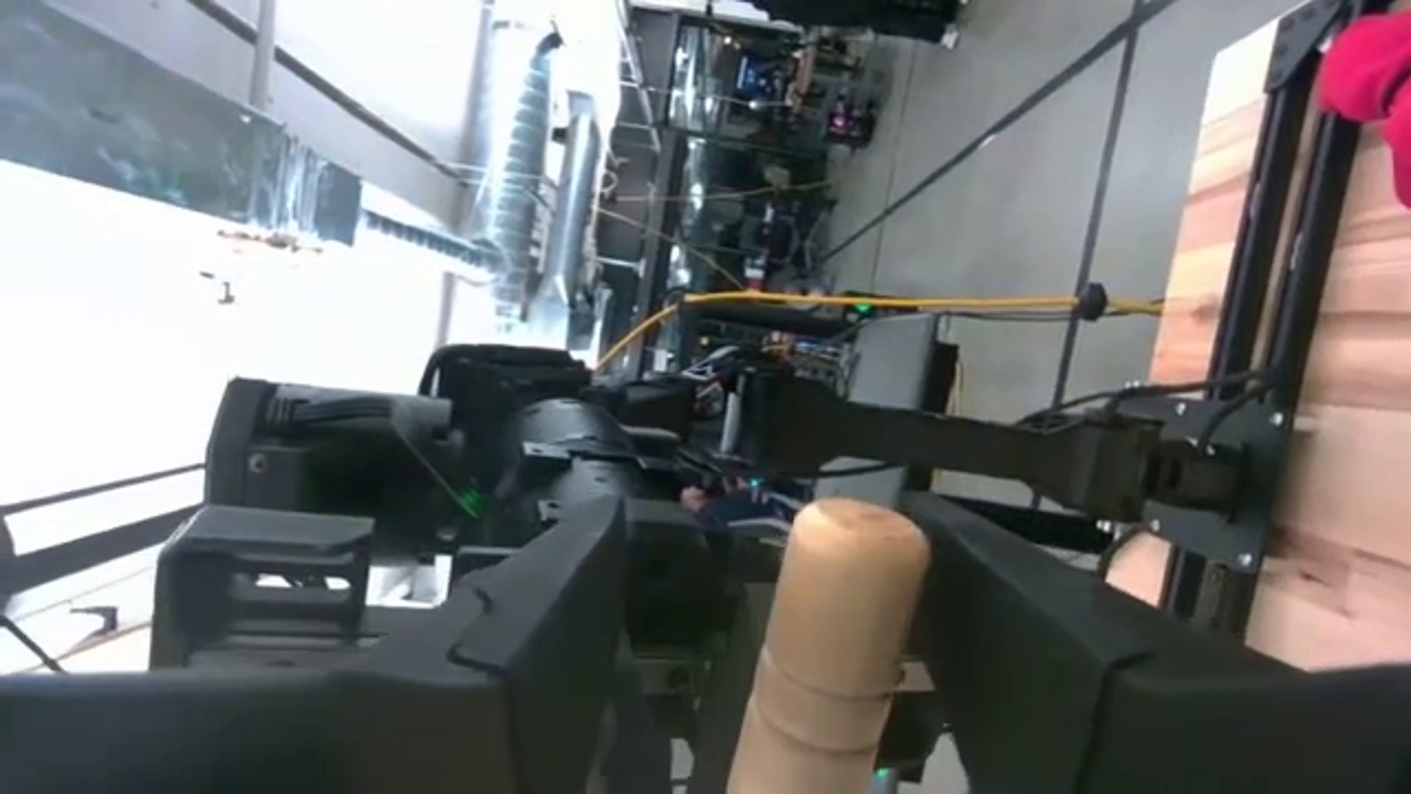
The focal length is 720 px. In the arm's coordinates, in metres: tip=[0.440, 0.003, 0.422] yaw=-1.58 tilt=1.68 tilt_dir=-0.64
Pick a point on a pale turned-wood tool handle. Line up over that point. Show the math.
Pale turned-wood tool handle: pixel (860, 550)
Where the gripper would land: right of the image
Error right in the image: about -0.005 m
Error up in the image: about -0.023 m
Image right, in the arm's axes = (cos(yaw), sin(yaw)) = (cos(-1.58), sin(-1.58)) = (-0.009, -1.000)
Image up, in the arm's axes = (-sin(yaw), cos(yaw)) = (1.000, -0.009)
Move = error right * image right + error up * image up = -0.005 * (-0.009, -1.000) + (-0.023) * (1.000, -0.009) = (-0.023, 0.005) m
New position = tip + move = (0.440, 0.003) + (-0.023, 0.005) = (0.417, 0.008) m
Distance to move = sqrt((-0.023)^2 + 0.005^2) = 0.024 m
Already lined up (within 0.02 m)? 0.024 >= 0.02, so no
